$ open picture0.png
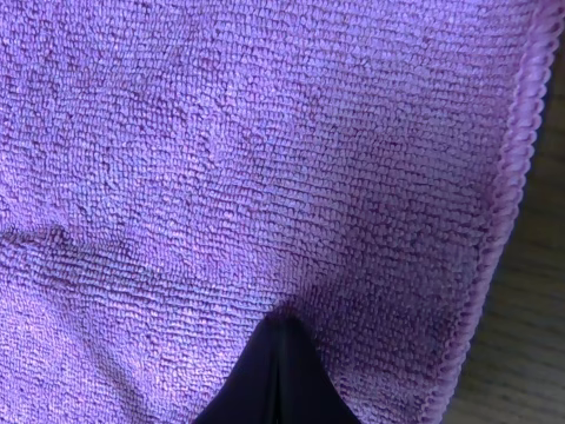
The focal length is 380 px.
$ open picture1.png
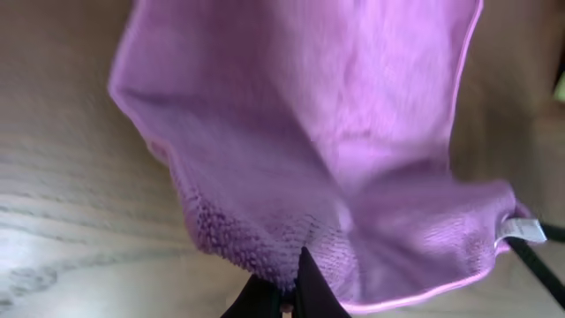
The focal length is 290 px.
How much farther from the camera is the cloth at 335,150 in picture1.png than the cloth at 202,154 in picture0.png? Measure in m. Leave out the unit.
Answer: 0.136
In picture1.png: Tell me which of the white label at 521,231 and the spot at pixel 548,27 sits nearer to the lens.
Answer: white label at 521,231
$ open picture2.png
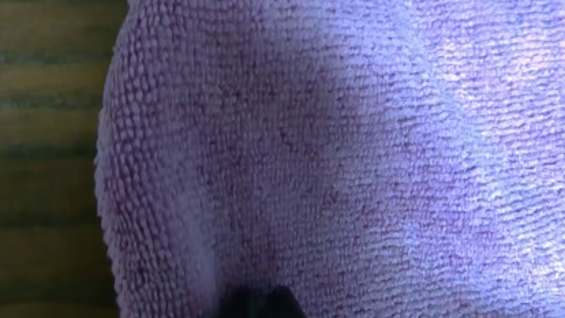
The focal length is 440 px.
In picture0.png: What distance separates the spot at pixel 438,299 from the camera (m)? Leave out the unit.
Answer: 0.083
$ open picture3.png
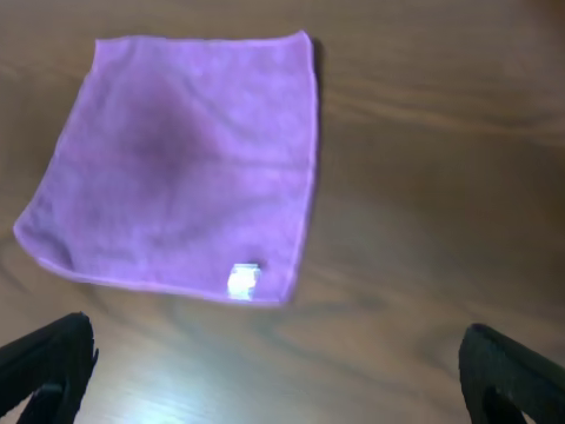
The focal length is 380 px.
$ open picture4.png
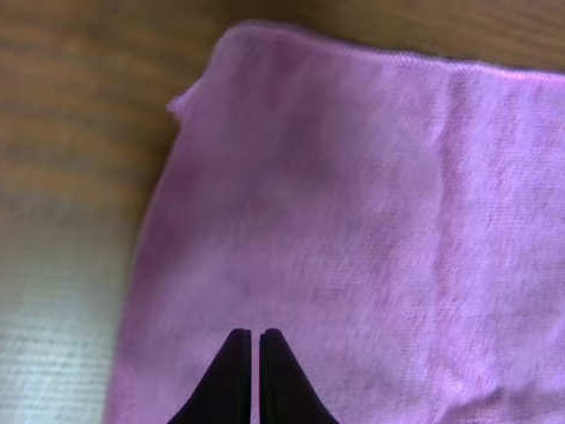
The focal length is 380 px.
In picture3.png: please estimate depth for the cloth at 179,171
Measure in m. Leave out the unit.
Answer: 0.402
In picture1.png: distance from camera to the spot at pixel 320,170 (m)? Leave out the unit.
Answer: 0.214
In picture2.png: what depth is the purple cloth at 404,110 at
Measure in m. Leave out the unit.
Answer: 0.113
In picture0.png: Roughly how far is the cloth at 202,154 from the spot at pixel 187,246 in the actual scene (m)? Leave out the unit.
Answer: 0.022
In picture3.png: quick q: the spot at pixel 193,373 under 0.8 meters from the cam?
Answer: Yes
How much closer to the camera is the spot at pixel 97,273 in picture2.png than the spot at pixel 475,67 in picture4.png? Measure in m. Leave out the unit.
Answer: 0.096
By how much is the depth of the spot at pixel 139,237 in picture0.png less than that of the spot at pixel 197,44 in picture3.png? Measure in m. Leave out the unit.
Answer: 0.367
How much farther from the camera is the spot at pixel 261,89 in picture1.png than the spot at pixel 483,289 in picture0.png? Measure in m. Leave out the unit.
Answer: 0.109
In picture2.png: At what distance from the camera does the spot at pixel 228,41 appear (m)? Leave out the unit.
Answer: 0.097
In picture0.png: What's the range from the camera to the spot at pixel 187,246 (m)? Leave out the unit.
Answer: 0.092
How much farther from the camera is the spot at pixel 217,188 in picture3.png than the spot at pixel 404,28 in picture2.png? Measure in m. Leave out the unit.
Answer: 0.275
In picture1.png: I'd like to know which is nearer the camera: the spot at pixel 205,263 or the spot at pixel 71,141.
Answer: spot at pixel 71,141
